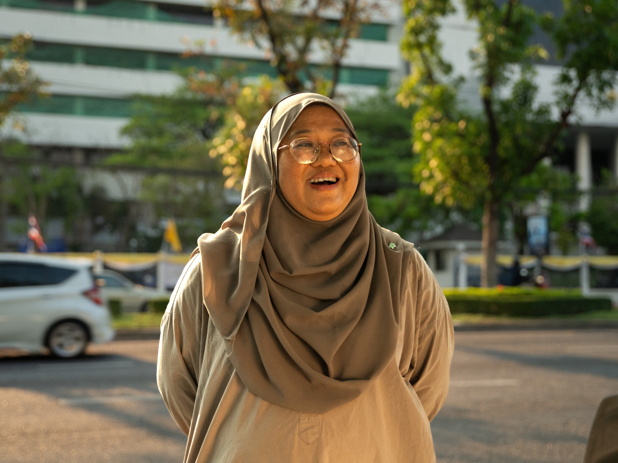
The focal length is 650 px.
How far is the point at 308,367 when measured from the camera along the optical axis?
1.48m

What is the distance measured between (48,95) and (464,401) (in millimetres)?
12112

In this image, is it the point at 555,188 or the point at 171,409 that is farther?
the point at 555,188

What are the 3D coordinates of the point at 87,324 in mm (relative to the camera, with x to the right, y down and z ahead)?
(-3195, 1347, 9344)

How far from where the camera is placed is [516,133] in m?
14.5

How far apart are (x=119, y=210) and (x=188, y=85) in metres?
7.65

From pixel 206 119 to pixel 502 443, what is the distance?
30.6 metres

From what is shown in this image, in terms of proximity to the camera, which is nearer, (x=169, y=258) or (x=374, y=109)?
(x=169, y=258)

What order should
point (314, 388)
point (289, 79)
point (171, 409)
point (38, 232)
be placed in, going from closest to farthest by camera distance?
1. point (314, 388)
2. point (171, 409)
3. point (289, 79)
4. point (38, 232)

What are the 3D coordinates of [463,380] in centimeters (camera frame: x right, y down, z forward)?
(171, 164, 715)

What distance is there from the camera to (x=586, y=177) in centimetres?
3772

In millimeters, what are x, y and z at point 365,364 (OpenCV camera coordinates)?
(135, 316, 1546)

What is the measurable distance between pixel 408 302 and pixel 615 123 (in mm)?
41823

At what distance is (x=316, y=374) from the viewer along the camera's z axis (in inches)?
58.1

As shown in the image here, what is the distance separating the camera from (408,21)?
1388 centimetres

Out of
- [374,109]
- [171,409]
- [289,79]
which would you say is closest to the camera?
[171,409]

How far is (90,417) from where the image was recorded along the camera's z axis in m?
5.42

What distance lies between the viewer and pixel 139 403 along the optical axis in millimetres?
5949

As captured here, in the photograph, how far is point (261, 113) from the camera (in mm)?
12937

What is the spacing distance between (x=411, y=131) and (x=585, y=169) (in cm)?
2282

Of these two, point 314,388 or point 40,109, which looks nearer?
point 314,388

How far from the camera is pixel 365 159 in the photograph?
31.0 metres

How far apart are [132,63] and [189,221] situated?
15.0 meters
